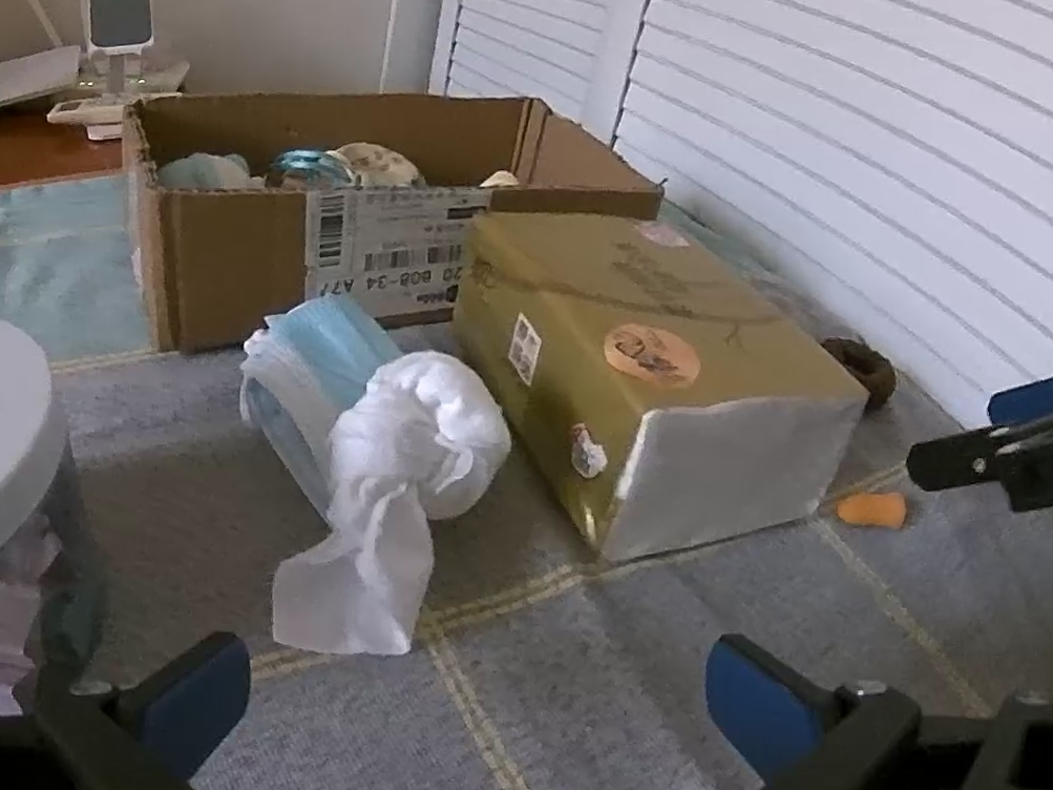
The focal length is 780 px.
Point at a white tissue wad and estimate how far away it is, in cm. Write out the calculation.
Pixel: (421, 447)
Opposite edges: (313, 651), (459, 361)
Apparent size = √((459 − 313)² + (651 − 361)²) = 325 px
Actual size ≈ 8.8 cm
Distance = focal length × actual size / apparent size = 780 × 8.8 / 325 = 21.1 cm
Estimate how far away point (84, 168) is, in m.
0.57
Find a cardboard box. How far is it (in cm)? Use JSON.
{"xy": [666, 399], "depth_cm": 20.9}
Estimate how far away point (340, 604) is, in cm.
19.5
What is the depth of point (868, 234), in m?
0.41
